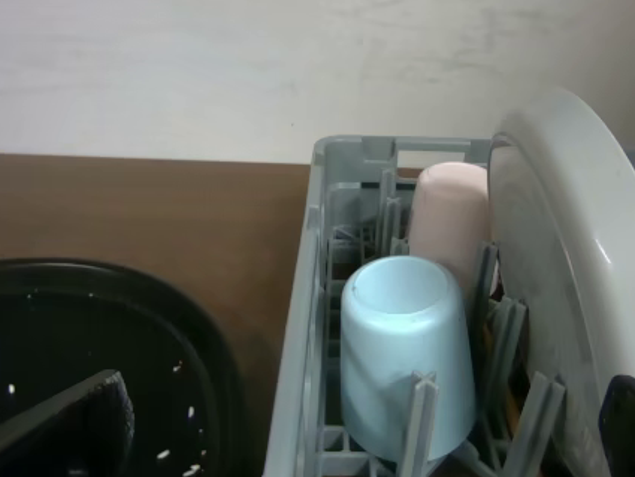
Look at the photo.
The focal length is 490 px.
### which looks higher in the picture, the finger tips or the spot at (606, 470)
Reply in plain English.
In the picture, the finger tips appear higher than the spot at (606, 470).

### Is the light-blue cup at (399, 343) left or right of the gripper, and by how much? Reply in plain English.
Around 1.7 centimeters right.

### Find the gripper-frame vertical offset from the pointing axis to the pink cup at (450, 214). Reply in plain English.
You'd move 5.8 centimeters down.

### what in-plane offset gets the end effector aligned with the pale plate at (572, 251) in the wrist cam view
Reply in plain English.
Shift it 6.6 centimeters right and 0.0 centimeters up.

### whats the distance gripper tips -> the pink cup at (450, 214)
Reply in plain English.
Around 23.5 centimeters to the pink cup at (450, 214).

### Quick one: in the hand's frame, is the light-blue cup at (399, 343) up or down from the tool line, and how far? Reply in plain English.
You'd move 6.4 centimeters down.

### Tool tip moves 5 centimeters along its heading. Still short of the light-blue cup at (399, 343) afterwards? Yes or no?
Yes.

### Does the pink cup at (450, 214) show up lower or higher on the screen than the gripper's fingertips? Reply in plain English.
The pink cup at (450, 214) is higher in the photo.

